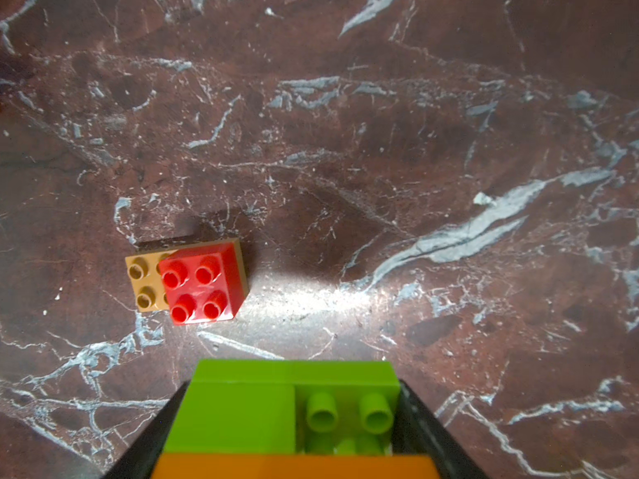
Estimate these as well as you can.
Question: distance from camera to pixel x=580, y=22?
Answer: 129 millimeters

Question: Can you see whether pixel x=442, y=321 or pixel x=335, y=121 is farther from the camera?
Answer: pixel x=442, y=321

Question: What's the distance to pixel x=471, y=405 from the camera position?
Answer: 173 millimeters

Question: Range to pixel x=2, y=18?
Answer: 125 millimeters

